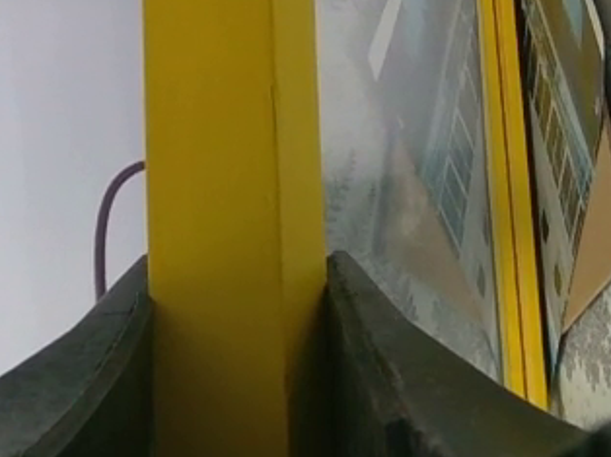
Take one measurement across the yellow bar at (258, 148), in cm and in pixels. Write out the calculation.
Physical size ≈ 2.3 cm
Endpoints: (148, 151), (318, 147)
Size in the image = √((318 − 148)² + (151 − 147)²) = 170 px
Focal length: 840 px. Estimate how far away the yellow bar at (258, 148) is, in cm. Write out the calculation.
Distance = focal length × physical size ÷ size in the image = 840 × 2.3 ÷ 170 = 11.4 cm
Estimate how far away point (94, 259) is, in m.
1.04
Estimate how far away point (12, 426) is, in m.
0.07
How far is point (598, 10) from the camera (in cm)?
36.1
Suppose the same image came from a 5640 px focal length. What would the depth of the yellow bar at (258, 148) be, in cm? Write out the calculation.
Distance = focal length × physical size ÷ size in the image = 5640 × 2.3 ÷ 170 = 76.3 cm
